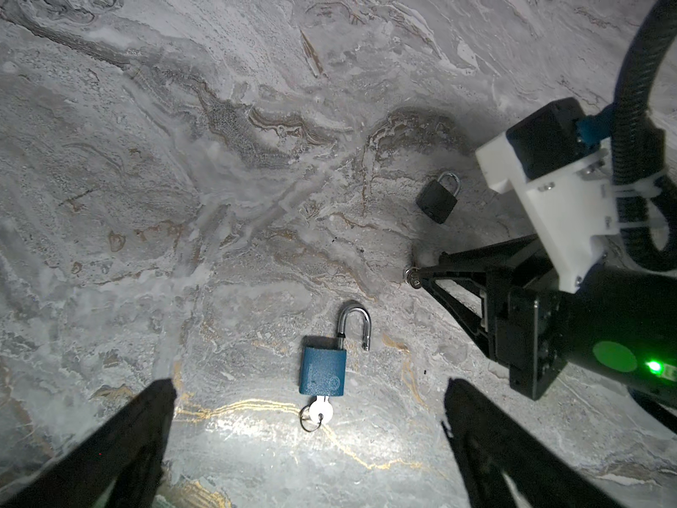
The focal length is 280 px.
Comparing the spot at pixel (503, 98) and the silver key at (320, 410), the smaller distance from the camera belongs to the silver key at (320, 410).
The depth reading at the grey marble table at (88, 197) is 21 cm.
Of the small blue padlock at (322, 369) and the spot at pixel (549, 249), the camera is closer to the spot at pixel (549, 249).
